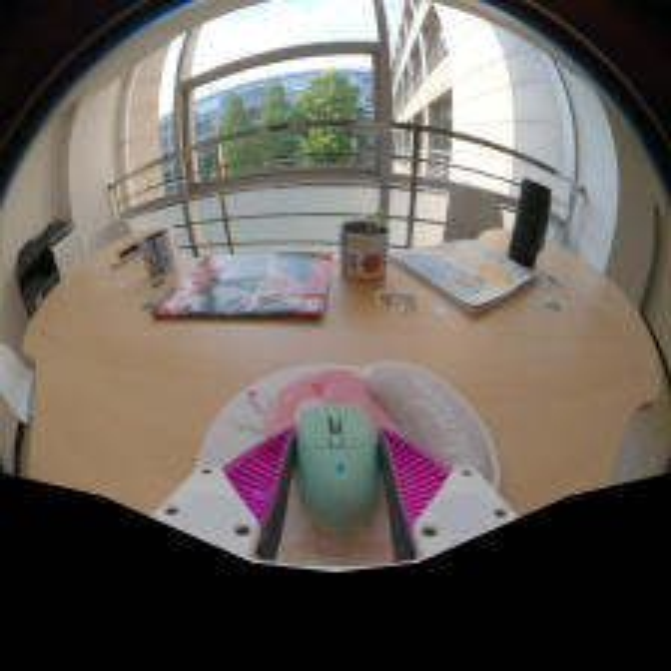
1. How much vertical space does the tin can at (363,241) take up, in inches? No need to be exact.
approx. 3 inches
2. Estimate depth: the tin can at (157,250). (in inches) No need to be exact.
approx. 17 inches
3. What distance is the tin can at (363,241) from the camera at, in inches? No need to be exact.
approx. 14 inches
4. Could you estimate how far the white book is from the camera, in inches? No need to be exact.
approx. 16 inches
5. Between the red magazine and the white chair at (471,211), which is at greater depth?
the white chair
